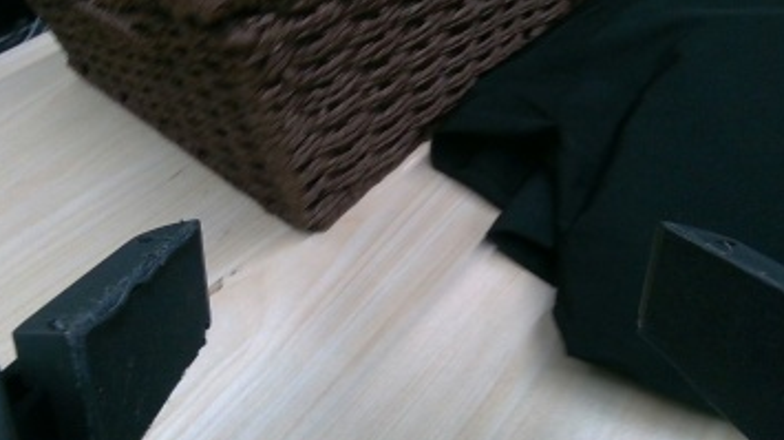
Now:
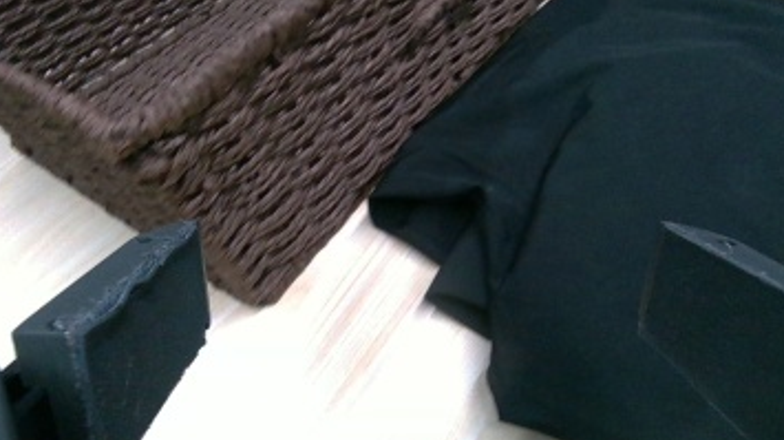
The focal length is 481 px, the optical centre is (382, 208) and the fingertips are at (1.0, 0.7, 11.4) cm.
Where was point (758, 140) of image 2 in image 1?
out of view
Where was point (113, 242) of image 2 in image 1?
[159, 162]
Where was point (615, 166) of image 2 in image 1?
[701, 119]
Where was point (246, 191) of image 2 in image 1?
[319, 96]
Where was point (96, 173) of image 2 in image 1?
[159, 80]
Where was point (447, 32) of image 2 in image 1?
out of view
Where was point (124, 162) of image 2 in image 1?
[214, 27]
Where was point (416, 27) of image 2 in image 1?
out of view
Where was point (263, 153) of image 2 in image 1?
[341, 59]
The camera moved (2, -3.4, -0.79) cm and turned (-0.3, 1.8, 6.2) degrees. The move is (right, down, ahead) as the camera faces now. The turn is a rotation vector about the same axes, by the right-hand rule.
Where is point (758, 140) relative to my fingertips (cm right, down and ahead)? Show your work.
In image 1: out of view, so can't triangulate
Depth ≈ 20.9 cm
Right of the camera ≈ 16.5 cm
Down from the camera ≈ -3.0 cm
From the fingertips = (right, down, depth) - fingertips = (16.5, -3.0, 20.9) - (1.0, 0.7, 11.4) = (15.5, -3.7, 9.5) cm
If I closed now, would that point be between the fingertips? no
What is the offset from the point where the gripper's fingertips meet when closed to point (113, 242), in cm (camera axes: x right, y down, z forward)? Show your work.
In image 1: (159, 162)
Lens distortion: small
Without the rotation = (159, 162) rotated by (0.3, -1.8, -6.2) degrees = (136, 184)
Parallax in y = 184 - 242 = -58 px
Pixels from centre = 184 - 208 = -24 px
Depth = (focal length * move down - pixels from centre * move ahead) / parallax = (481 * (-3.4) - (-24) * (-0.79)) / (-58) = (-1635.4 - 18.96) / (-58) = -1654.36 / (-58) = 28.5 cm
Right of the camera = (x - centre x) * depth / focal length = (113 - 382) * 28.5 / 481 = -15.9 cm
Down from the camera = (y - centre y) * depth / focal length = (242 - 208) * 28.5 / 481 = 2.0 cm
From the fingertips = (right, down, depth) - fingertips = (-15.9, 2.0, 28.5) - (1.0, 0.7, 11.4) = (-16.9, 1.3, 17.1) cm
If I closed now, would that point be between the fingertips? no
